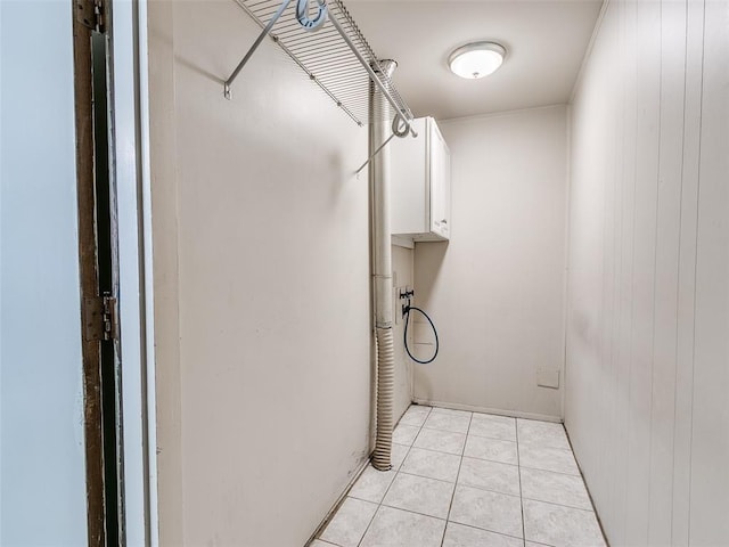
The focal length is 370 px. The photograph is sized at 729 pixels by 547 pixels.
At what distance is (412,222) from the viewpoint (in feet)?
8.02

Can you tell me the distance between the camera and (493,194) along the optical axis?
9.66 feet

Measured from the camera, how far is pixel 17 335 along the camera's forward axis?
0.78 meters

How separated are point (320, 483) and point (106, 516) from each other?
3.42ft

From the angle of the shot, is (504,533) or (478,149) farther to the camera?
(478,149)

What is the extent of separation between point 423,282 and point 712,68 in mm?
2413

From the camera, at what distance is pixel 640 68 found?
126cm

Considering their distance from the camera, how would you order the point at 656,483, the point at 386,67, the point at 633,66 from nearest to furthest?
the point at 656,483, the point at 633,66, the point at 386,67

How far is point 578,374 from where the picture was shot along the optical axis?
2291 millimetres

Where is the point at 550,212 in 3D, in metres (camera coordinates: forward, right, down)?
(2.81, 1.42, -0.47)

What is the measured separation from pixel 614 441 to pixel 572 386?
1.04m

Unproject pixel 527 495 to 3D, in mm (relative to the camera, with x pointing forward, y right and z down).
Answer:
(1904, 848, 1149)

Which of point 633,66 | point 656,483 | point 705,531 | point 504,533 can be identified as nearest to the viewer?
point 705,531

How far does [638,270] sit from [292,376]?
1.31 meters

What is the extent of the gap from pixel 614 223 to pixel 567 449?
161 centimetres

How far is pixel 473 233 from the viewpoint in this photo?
301 centimetres

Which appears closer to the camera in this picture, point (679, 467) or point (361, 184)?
point (679, 467)

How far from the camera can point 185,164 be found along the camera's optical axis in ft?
3.15

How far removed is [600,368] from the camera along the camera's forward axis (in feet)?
5.72

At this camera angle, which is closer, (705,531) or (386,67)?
(705,531)

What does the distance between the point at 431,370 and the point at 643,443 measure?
200cm

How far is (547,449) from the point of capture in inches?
94.1

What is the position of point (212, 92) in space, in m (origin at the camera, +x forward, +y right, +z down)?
(1.06, -0.44, -0.52)
